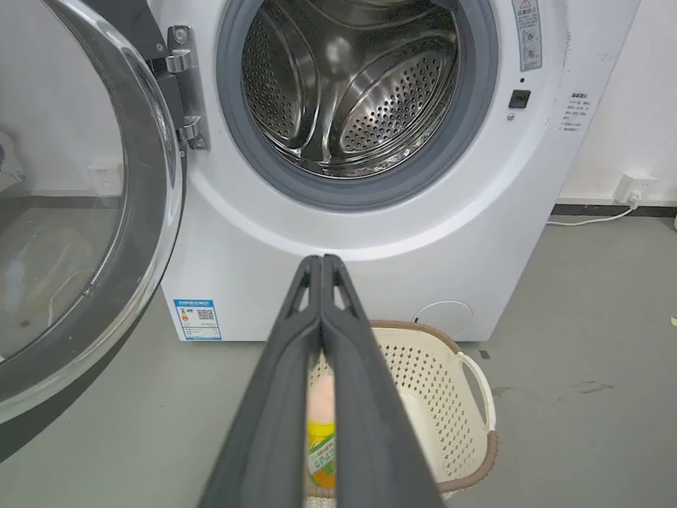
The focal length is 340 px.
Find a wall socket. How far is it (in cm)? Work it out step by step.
Position in the image: (635, 182)
Endpoints: (624, 203), (643, 171)
Size in the image = sqrt((643 - 624)^2 + (203 - 171)^2) = 37 px
Actual size: about 11.0 cm
Distance = focal length * actual size / size in the image = 340 * 11.0 / 37 = 101.1 cm
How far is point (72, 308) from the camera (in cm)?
29.8
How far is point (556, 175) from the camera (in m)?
0.461
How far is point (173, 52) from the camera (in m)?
0.379
